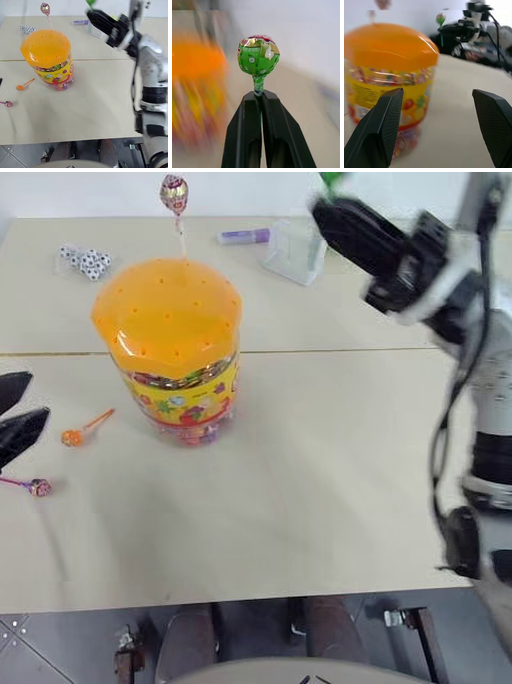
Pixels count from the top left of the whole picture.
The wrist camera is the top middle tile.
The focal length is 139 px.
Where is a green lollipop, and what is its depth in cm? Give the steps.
Pixel: (258, 59)
Edges: (243, 71), (278, 51)
Apparent span = sqrt((278 - 243)^2 + (71 - 51)^2) = 40 px
True span: about 2.4 cm
Depth = focal length * true span / apparent span = 139 * 2.4 / 40 = 8.3 cm
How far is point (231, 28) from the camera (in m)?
0.847
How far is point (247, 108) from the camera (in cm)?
7.3
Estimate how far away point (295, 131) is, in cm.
6.4
